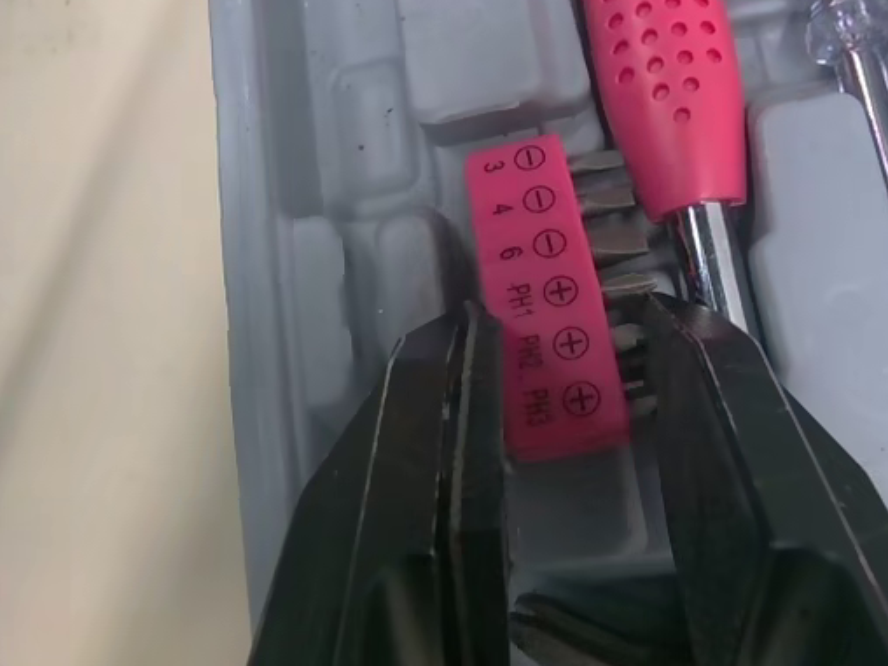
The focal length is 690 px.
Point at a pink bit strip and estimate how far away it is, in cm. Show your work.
Pixel: (527, 229)
Opposite edges: (520, 142), (571, 456)
Apparent size = sqrt((571 - 520)^2 + (456 - 142)^2) = 318 px
Real size: about 4.7 cm
Distance from the camera = focal length * real size / apparent size = 690 * 4.7 / 318 = 10.2 cm
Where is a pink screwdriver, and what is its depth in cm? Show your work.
Pixel: (647, 21)
Opposite edges: (600, 87), (737, 61)
Apparent size = sqrt((737 - 600)^2 + (87 - 61)^2) = 139 px
Real size: about 2.1 cm
Distance from the camera = focal length * real size / apparent size = 690 * 2.1 / 139 = 10.4 cm
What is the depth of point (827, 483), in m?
0.06
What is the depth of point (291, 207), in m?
0.11
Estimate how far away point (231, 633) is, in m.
0.12
